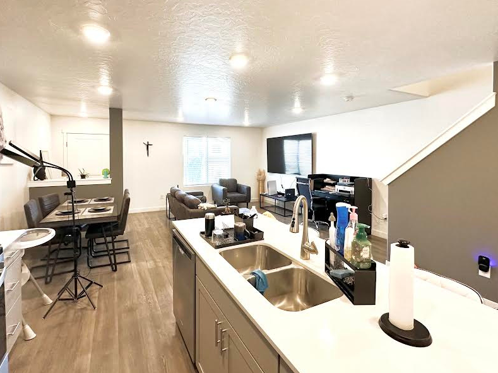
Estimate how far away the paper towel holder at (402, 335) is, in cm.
90.2
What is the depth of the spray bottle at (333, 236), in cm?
143.4
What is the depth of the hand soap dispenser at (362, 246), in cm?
113.0
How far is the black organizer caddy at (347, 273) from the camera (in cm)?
110.4
